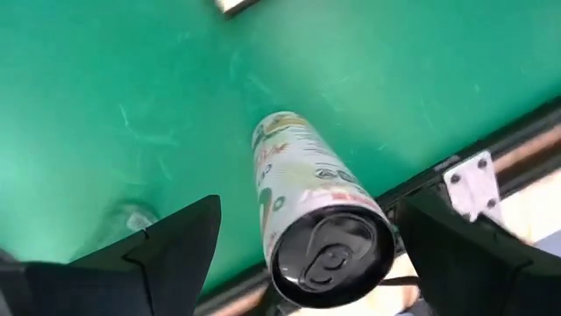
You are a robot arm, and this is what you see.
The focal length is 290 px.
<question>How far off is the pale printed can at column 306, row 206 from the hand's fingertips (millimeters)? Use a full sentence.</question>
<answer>The gap from the gripper tips to the pale printed can at column 306, row 206 is around 5mm.</answer>
